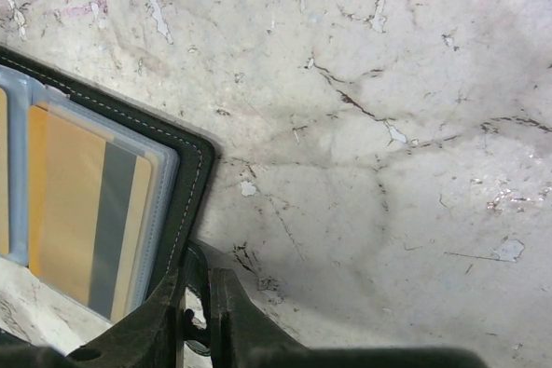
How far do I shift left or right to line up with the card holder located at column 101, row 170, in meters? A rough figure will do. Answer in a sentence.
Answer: The lateral move that lines the hand up with the card holder located at column 101, row 170 is 0.04 m left.
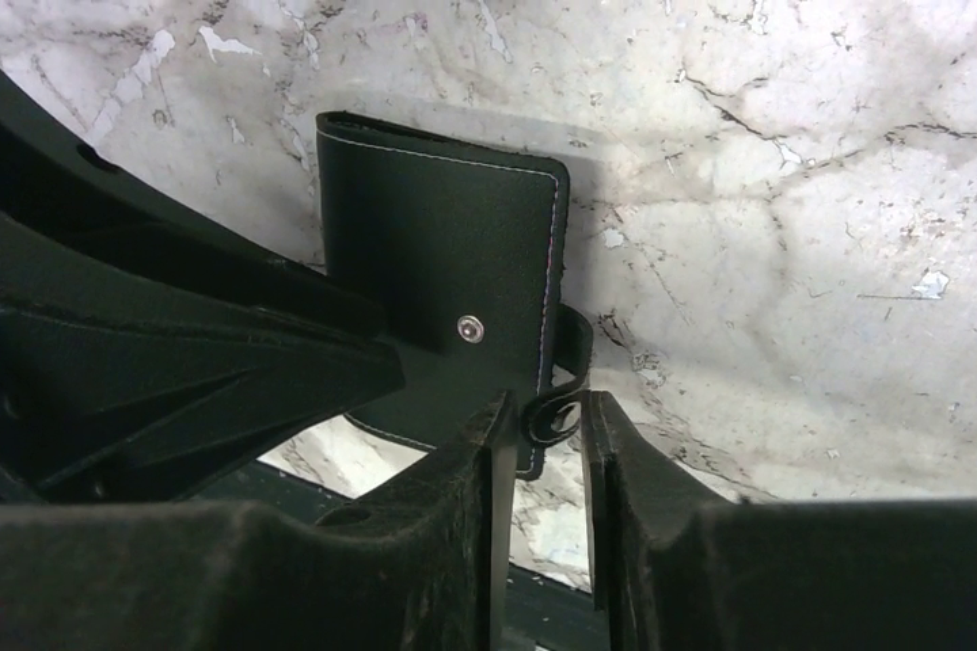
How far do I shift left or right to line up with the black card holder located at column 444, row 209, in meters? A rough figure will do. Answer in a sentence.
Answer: The lateral move that lines the hand up with the black card holder located at column 444, row 209 is 0.03 m left.
